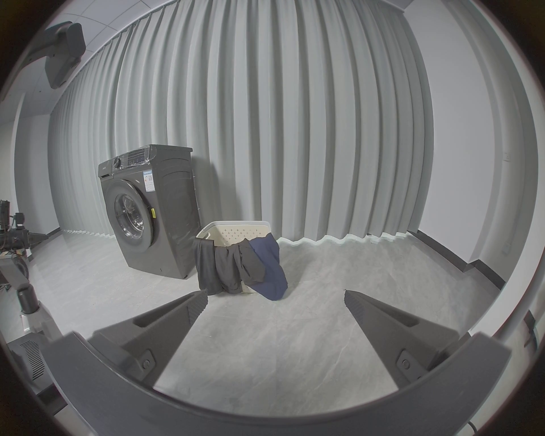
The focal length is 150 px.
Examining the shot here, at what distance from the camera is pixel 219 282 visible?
67.8 cm

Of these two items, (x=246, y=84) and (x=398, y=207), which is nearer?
(x=246, y=84)

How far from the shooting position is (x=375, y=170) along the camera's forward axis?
1.058 meters

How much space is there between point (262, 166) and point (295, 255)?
746mm

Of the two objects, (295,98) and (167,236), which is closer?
(167,236)

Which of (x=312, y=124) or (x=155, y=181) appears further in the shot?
(x=312, y=124)

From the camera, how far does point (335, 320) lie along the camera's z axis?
0.591m

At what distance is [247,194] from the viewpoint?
3.843ft

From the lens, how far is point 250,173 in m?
1.099

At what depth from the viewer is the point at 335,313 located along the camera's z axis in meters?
0.628

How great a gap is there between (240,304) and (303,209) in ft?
2.817

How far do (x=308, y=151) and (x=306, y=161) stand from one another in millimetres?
80

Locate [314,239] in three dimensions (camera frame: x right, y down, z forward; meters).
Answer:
(0.369, 0.196, 1.291)

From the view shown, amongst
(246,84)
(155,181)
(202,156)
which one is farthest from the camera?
(202,156)

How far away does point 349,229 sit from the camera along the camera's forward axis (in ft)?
4.352

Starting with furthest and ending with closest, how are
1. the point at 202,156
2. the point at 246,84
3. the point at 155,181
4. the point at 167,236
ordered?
the point at 202,156 → the point at 246,84 → the point at 167,236 → the point at 155,181

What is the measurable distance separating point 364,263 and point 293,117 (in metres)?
1.218

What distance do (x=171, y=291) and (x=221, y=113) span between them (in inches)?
51.00

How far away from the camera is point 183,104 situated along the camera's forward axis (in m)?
0.937

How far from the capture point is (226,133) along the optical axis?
3.382ft

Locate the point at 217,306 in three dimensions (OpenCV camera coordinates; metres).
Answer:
(-0.297, 0.473, 0.691)

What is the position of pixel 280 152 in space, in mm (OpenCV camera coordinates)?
(60, -505, 1083)

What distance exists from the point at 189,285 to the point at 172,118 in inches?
50.81
